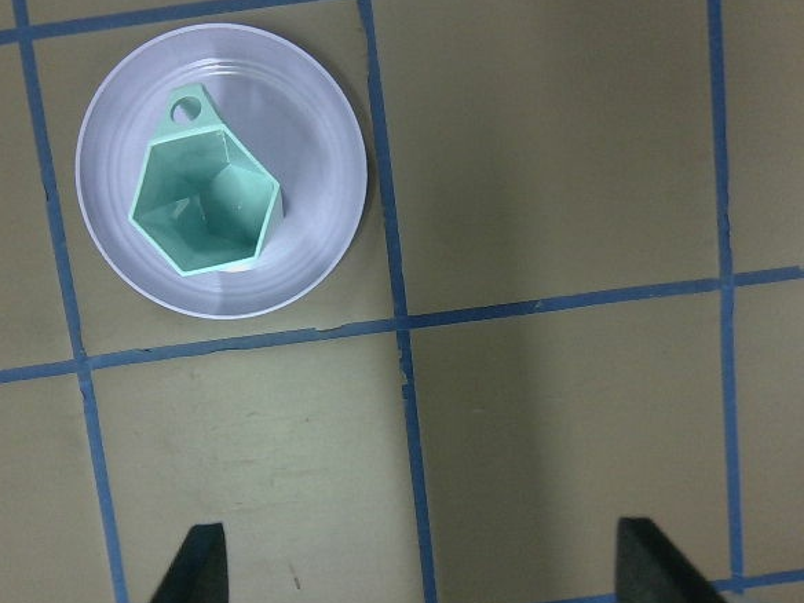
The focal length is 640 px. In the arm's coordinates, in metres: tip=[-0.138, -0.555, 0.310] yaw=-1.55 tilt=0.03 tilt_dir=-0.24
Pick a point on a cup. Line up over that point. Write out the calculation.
Cup: pixel (205, 207)
Where the gripper would land: (383, 347)
Error right in the image ≈ -0.126 m
Error up in the image ≈ 0.107 m
Image right, in the arm's axes = (cos(yaw), sin(yaw)) = (cos(-1.55), sin(-1.55)) = (0.021, -1.000)
Image up, in the arm's axes = (-sin(yaw), cos(yaw)) = (1.000, 0.021)
Move = error right × image right + error up × image up = -0.126 × (0.021, -1.000) + 0.107 × (1.000, 0.021) = (0.104, 0.128) m
Goal = tip + move = (-0.138, -0.555) + (0.104, 0.128) = (-0.034, -0.427) m
Distance to move = √(0.104² + 0.128²) = 0.165 m
Lined up before the move (within 0.02 m)? 0.165 ≥ 0.02, so no
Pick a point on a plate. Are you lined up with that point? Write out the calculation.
Plate: pixel (317, 125)
Where the gripper would land: (383, 347)
Error right in the image ≈ -0.044 m
Error up in the image ≈ 0.162 m
Image right, in the arm's axes = (cos(yaw), sin(yaw)) = (cos(-1.55), sin(-1.55)) = (0.021, -1.000)
Image up, in the arm's axes = (-sin(yaw), cos(yaw)) = (1.000, 0.021)
Move = error right × image right + error up × image up = -0.044 × (0.021, -1.000) + 0.162 × (1.000, 0.021) = (0.161, 0.047) m
Goal = tip + move = (-0.138, -0.555) + (0.161, 0.047) = (0.023, -0.508) m
Distance to move = √(0.161² + 0.047²) = 0.168 m
Lined up (within 0.02 m)? 0.168 ≥ 0.02, so no
